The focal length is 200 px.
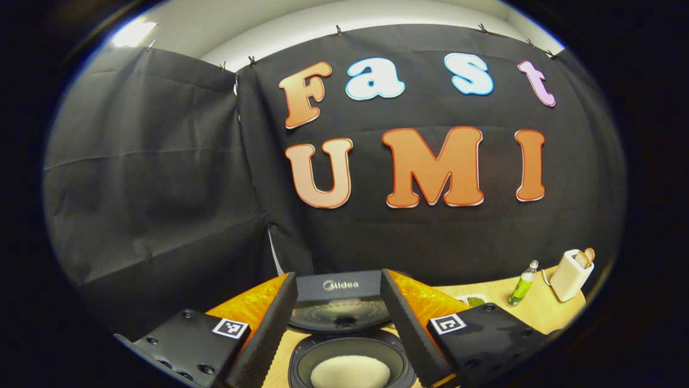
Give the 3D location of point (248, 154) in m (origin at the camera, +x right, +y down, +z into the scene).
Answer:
(-0.526, -0.243, 0.958)

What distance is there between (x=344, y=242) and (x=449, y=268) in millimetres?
493

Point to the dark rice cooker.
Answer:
(350, 360)

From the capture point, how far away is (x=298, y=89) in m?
0.824

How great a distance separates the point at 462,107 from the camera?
58.6 centimetres

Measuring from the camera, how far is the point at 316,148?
83.2 centimetres

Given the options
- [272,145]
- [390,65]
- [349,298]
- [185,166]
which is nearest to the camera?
[349,298]

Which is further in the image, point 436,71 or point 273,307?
point 436,71

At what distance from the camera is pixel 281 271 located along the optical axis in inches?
43.20

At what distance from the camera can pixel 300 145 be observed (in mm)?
864

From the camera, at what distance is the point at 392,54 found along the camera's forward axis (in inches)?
25.60

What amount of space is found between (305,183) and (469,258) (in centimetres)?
81.9

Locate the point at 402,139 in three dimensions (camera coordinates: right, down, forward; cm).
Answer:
(22.0, -22.9, 68.2)

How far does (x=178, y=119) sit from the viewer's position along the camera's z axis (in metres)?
0.530

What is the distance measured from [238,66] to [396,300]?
5.438 ft

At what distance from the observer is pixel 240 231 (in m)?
0.806

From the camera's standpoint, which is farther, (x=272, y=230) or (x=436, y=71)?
(x=272, y=230)

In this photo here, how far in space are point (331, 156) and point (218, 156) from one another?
0.535 metres
